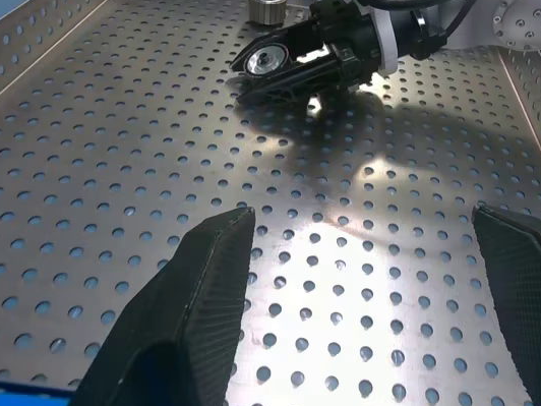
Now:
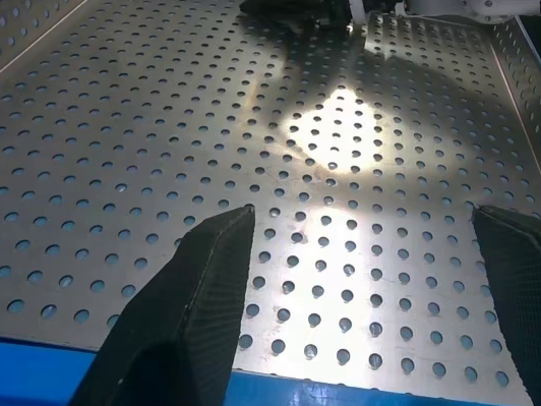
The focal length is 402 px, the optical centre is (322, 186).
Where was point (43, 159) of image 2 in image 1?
[48, 181]
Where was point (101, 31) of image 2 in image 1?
[105, 46]
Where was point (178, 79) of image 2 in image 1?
[185, 96]
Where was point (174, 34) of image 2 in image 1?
[179, 48]
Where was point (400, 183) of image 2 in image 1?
[415, 201]
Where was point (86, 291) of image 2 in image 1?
[97, 323]
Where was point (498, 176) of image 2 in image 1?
[515, 192]
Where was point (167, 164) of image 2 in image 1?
[176, 185]
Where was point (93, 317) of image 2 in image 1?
hidden
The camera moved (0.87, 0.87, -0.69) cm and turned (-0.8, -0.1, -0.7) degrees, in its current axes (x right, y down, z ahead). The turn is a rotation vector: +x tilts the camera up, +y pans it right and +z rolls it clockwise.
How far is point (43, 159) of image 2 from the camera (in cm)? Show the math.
In image 1: (48, 181)
Lens distortion: too large to triangulate
Estimated depth: about 23.6 cm
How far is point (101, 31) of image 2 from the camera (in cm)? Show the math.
In image 1: (105, 46)
Lens distortion: small
With the camera's turn undone = (105, 46) rotated by (0.8, 0.1, 0.7) degrees = (107, 37)
Shift in x = 107 - 101 = 6 px, too small to triangulate
Estimated depth: about 33.8 cm
